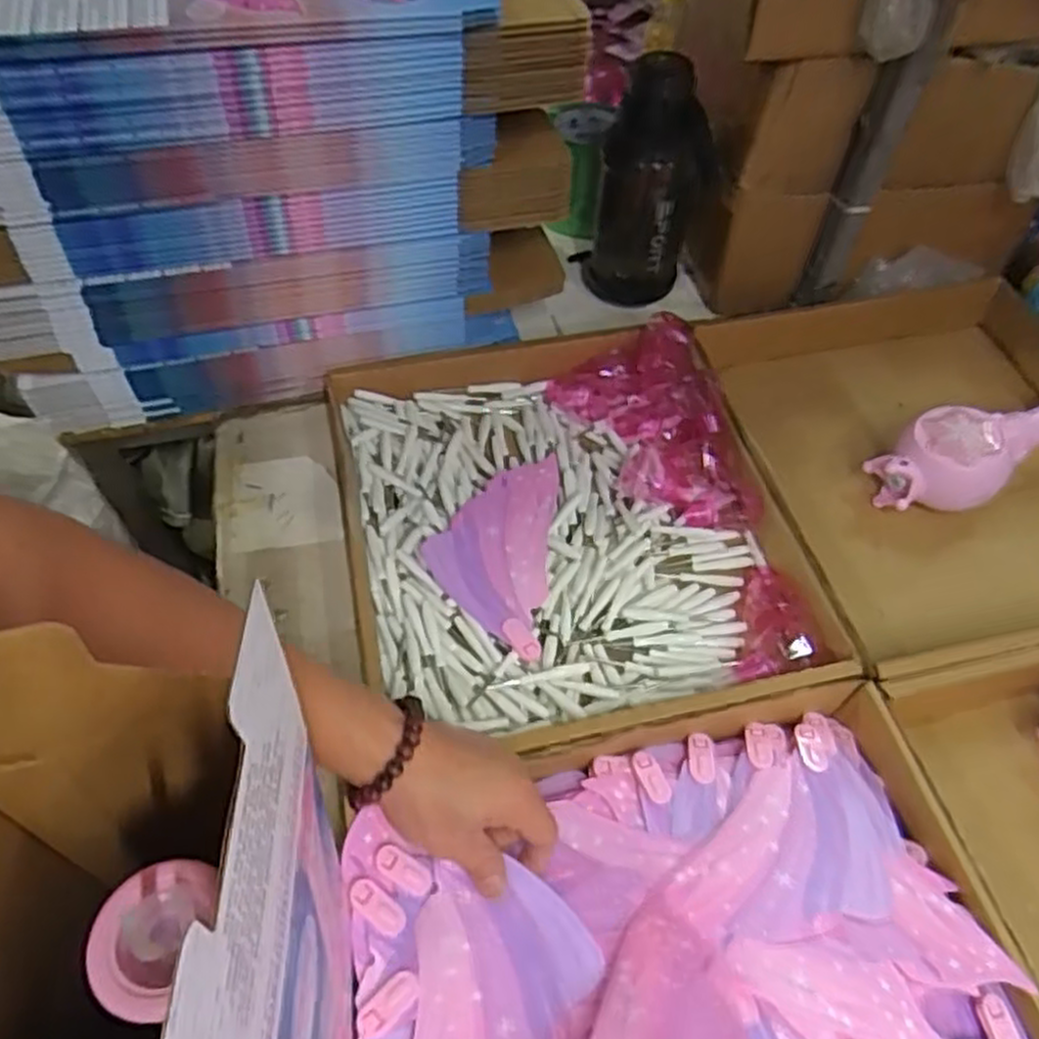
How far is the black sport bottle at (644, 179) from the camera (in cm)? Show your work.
Edge pixels: (689, 58), (607, 302)
Actual size ≈ 26.0 cm
Size in the image = sqrt((689 - 607)^2 + (302 - 58)^2) = 257 px
Focal length ≈ 780 px
Distance = focal length * actual size / size in the image = 780 * 26.0 / 257 = 78.9 cm
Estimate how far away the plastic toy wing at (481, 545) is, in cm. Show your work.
Edge pixels: (549, 455), (524, 662)
Actual size ≈ 17.1 cm
Size in the image = sqrt((549 - 524)^2 + (662 - 455)^2) = 209 px
Distance = focal length * actual size / size in the image = 780 * 17.1 / 209 = 63.8 cm
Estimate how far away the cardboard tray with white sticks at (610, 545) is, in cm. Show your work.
Edge pixels: (362, 662), (821, 585)
Actual size ≈ 38.7 cm
Size in the image = sqrt((821 - 362)^2 + (662 - 585)^2) = 465 px
Distance = focal length * actual size / size in the image = 780 * 38.7 / 465 = 64.9 cm
